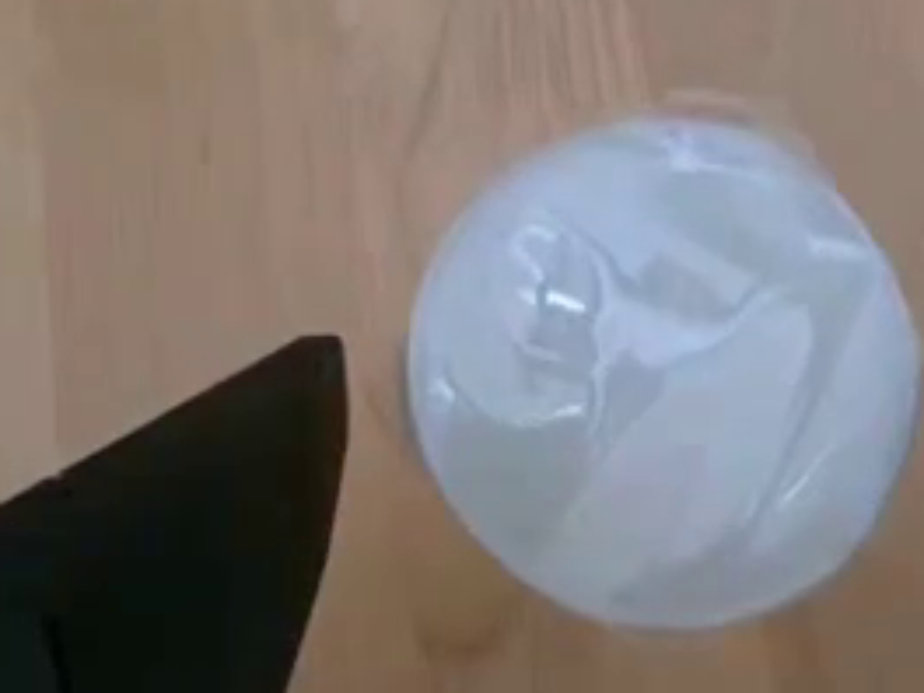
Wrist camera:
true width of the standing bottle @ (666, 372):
4.4 centimetres
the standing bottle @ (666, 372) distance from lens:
9.9 centimetres
